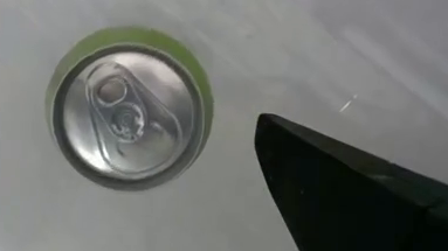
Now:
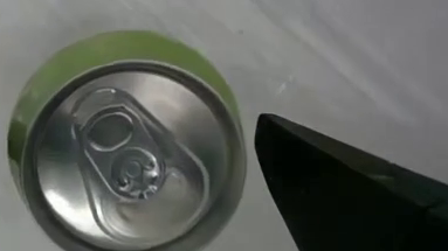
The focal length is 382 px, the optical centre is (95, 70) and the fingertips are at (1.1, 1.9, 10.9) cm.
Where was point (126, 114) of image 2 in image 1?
[123, 80]
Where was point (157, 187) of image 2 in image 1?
[143, 132]
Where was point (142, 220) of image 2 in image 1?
[133, 156]
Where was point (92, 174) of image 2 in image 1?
[99, 121]
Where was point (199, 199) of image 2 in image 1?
[174, 145]
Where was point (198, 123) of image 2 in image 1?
[174, 91]
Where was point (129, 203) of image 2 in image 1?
[124, 143]
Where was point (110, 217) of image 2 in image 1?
[111, 153]
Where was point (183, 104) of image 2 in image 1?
[164, 77]
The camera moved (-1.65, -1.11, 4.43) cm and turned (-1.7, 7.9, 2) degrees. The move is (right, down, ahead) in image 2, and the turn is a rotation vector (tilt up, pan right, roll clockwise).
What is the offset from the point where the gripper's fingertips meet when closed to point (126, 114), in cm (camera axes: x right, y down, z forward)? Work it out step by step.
Match in image 1: (123, 80)
Lens distortion: small
With the camera's turn undone = (123, 80) rotated by (1.7, -7.9, -2) degrees = (70, 69)
Disparity in x = 70 − 126 = -56 px
Pixels from centre = 70 − 95 = -25 px
Depth = (focal length × move right − pixels from centre × move ahead) / disparity = (382 × (-1.65) − (-25) × 4.43) / (-56) = (-630.3 − (-110.75)) / (-56) = -519.55 / (-56) = 9.3 cm
Right of the camera = (x − centre x) × depth / focal length = (126 − 95) × 9.3 / 382 = 0.8 cm
Down from the camera = (y − centre y) × depth / focal length = (114 − 70) × 9.3 / 382 = 1.1 cm
Offset = (right, down, depth) − fingertips = (0.8, 1.1, 9.3) − (1.1, 1.9, 10.9) = (-0.3, -0.8, -1.6) cm
Would the fingertips close on that exact spot? maybe
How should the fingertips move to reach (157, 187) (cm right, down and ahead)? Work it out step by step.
Match in image 1: (143, 132)
Lens distortion: small
With the camera's turn undone = (143, 132) rotated by (1.7, -7.9, -2) degrees = (92, 119)
Disparity in y = 119 − 187 = -68 px
Pixels from centre = 119 − 70 = 49 px
Depth = (focal length × move down − pixels from centre × move ahead) / disparity = (382 × (-1.11) − 49 × 4.43) / (-68) = (-424.02 − 217.07) / (-68) = -641.09 / (-68) = 9.4 cm
Right of the camera = (x − centre x) × depth / focal length = (157 − 95) × 9.4 / 382 = 1.5 cm
Down from the camera = (y − centre y) × depth / focal length = (187 − 70) × 9.4 / 382 = 2.9 cm
Offset = (right, down, depth) − fingertips = (1.5, 2.9, 9.4) − (1.1, 1.9, 10.9) = (0.4, 1.0, -1.5) cm
Would the fingertips close on that exact spot? yes
